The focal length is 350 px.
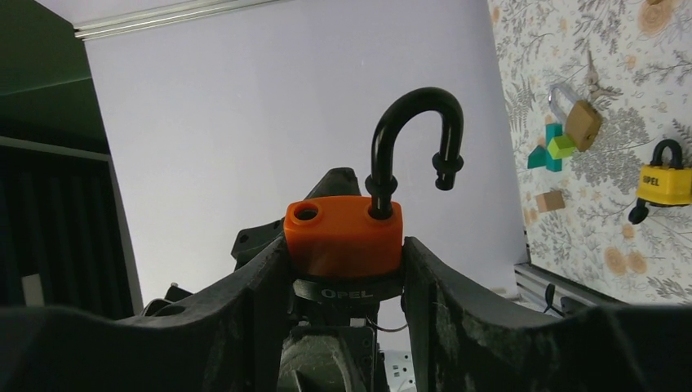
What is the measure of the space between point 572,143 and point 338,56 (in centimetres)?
54.0

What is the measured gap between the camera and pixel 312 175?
848 millimetres

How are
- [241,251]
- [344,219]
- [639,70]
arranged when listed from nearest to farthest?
[344,219] < [241,251] < [639,70]

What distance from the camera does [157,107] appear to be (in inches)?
33.85

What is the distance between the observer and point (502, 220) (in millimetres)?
832

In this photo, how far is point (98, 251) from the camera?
2.673m

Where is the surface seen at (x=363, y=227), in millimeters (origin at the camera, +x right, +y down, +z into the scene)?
(5, 10, 125)

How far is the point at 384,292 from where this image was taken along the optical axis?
13.6 cm

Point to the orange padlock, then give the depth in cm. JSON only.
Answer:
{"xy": [343, 233], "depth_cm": 12.5}

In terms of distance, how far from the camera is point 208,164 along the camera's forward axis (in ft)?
2.818

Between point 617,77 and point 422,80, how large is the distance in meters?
0.458

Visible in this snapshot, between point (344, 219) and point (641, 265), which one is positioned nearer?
point (344, 219)

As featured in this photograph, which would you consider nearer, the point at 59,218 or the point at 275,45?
the point at 275,45

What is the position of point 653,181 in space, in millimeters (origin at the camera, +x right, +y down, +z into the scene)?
(312, -19, 358)

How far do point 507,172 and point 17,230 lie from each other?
2823 mm

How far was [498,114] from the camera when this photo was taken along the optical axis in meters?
0.824

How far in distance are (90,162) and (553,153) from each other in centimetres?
325.6

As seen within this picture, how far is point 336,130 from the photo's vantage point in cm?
84.2
